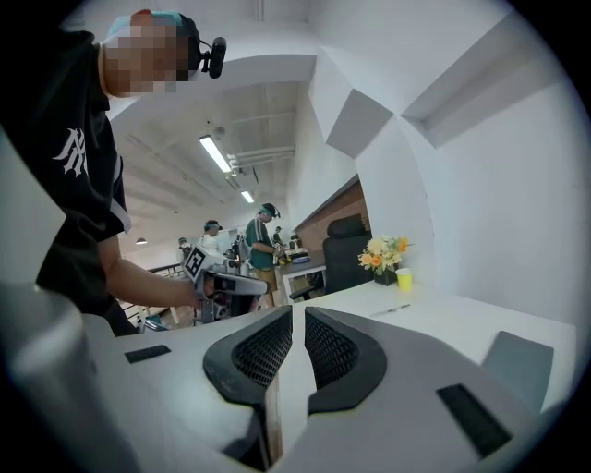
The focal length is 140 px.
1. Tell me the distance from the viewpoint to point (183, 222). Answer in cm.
399.6 cm
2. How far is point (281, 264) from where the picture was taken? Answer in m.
1.856 m
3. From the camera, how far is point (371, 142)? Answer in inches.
23.5 in
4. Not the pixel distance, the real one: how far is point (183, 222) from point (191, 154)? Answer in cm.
277.2 cm
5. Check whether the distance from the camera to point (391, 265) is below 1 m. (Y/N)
Y
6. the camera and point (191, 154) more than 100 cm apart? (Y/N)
Y
